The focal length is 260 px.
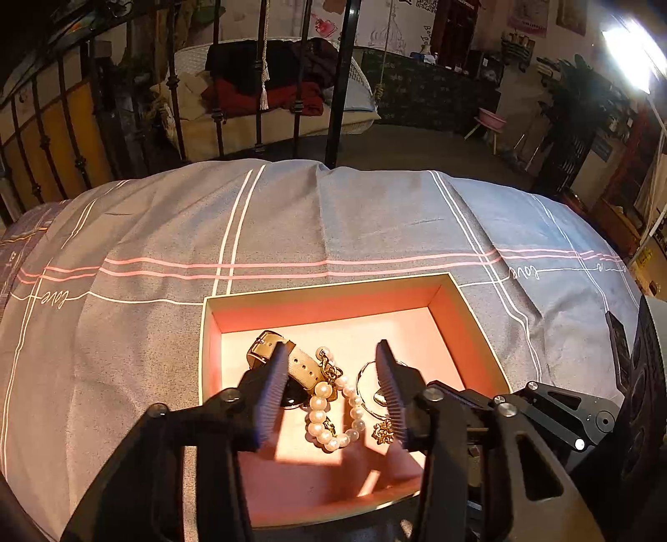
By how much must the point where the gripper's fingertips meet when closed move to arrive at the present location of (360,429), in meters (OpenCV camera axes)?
(0.019, 0.068, 0.026)

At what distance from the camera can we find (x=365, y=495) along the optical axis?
0.425ft

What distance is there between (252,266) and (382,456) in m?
0.202

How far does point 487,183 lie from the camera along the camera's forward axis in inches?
17.15

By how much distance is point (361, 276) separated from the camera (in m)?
0.251

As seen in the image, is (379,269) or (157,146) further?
(157,146)

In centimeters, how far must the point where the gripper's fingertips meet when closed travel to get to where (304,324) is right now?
8.4

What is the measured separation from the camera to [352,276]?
9.80 inches

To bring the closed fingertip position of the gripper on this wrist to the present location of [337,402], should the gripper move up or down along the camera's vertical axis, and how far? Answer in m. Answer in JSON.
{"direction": "down", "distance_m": 0.054}

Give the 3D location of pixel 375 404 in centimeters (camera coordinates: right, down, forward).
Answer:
(3.2, 9.2, 17.5)

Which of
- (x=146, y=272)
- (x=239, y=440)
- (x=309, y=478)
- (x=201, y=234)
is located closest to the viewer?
(x=239, y=440)

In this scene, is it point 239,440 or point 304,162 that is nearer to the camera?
point 239,440

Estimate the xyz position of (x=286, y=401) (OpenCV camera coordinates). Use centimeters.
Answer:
(-3.3, 8.4, 16.2)

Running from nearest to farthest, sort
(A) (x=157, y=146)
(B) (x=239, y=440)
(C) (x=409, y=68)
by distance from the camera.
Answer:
(B) (x=239, y=440), (A) (x=157, y=146), (C) (x=409, y=68)

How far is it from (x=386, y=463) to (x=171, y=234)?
29.4 centimetres

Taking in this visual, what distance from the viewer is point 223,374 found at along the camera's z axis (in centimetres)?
17.3

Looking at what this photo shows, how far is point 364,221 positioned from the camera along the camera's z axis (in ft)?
0.986

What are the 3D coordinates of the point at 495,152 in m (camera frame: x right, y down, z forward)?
(1.776, -1.407, 2.140)

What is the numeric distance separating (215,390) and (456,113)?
298.9 centimetres

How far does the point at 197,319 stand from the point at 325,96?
4.350ft

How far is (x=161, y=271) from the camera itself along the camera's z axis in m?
0.214

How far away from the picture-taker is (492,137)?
83.55 inches

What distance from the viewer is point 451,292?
0.663 feet

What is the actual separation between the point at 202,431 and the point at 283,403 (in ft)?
0.367

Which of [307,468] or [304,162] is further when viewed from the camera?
[304,162]

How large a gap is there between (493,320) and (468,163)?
2.144m

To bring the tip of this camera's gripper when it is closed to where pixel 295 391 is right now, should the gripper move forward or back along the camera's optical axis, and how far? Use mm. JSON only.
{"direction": "forward", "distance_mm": 35}
